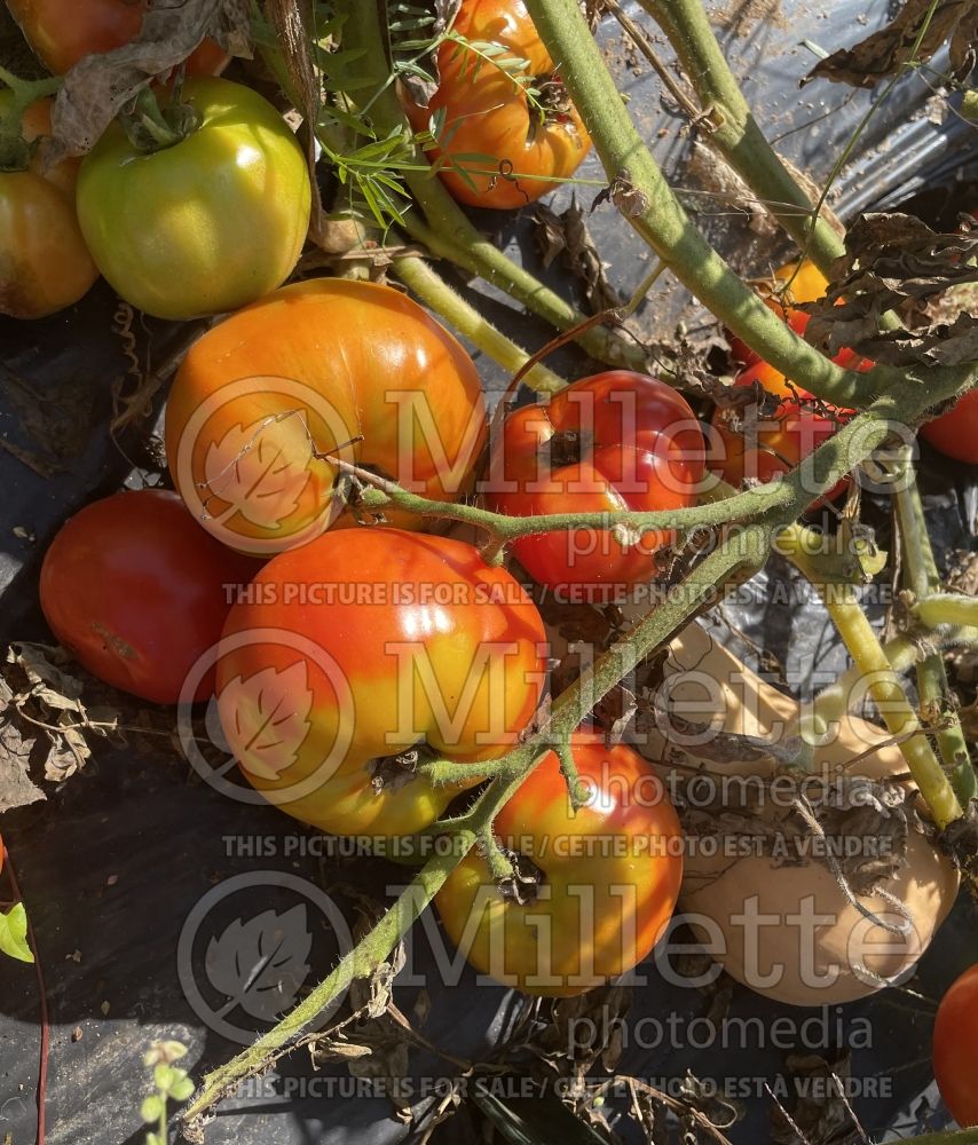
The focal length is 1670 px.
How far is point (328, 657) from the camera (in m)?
0.45
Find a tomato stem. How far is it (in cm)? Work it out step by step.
Position in the image: (874, 671)
Edge pixels: (794, 524), (954, 818)
Apparent span = sqrt((954 - 794)^2 + (818 - 524)^2) = 335 px
Physical span: about 10.8 cm
Distance = focal length * physical span / apparent span = 1670 * 10.8 / 335 = 53.8 cm
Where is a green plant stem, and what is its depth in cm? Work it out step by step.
Position in the image: (484, 812)
Edge pixels: (196, 1119), (755, 528)
Apparent span = sqrt((755 - 196)^2 + (1119 - 528)^2) = 813 px
Physical span: about 21.5 cm
Distance = focal length * physical span / apparent span = 1670 * 21.5 / 813 = 44.2 cm
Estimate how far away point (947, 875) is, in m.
0.55
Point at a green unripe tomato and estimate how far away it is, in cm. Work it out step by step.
Position in the image: (198, 207)
Edge pixels: (104, 274), (294, 139)
Apparent span = sqrt((294 - 104)^2 + (274 - 139)^2) = 233 px
Physical span: about 6.3 cm
Distance = focal length * physical span / apparent span = 1670 * 6.3 / 233 = 45.2 cm
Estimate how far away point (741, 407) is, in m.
0.53
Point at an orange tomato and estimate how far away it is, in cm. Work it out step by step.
Position in the image: (320, 411)
Edge pixels: (168, 457), (473, 365)
Apparent span = sqrt((473 - 168)^2 + (457 - 365)^2) = 319 px
Physical span: about 8.9 cm
Distance = focal length * physical span / apparent span = 1670 * 8.9 / 319 = 46.6 cm
